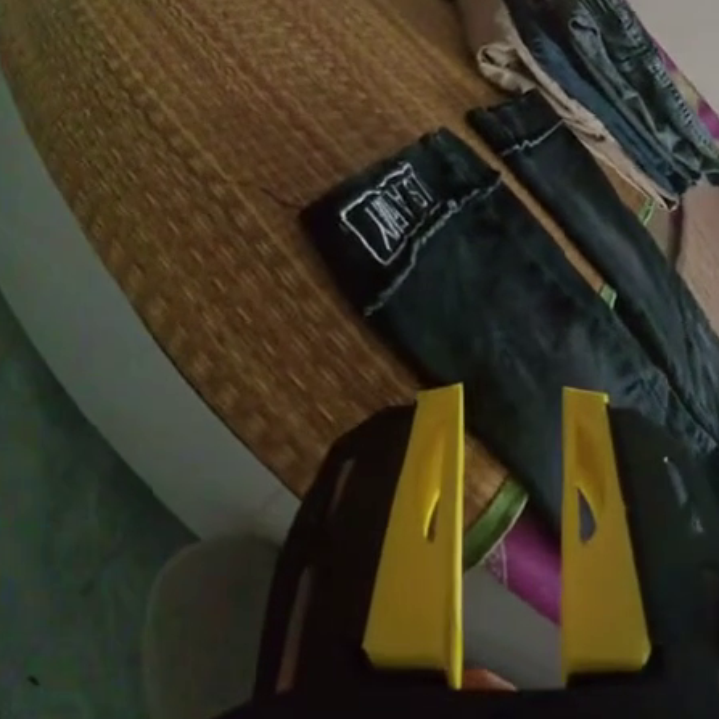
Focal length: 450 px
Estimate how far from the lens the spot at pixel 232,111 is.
Approx. 21.6 cm.

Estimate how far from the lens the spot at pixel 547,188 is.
Approx. 33.7 cm.

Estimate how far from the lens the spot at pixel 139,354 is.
Approx. 17.2 cm.

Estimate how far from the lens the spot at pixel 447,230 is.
Approx. 22.6 cm.

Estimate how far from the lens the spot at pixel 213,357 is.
Approx. 17.4 cm.

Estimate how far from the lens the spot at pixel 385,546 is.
Approx. 7.9 cm.

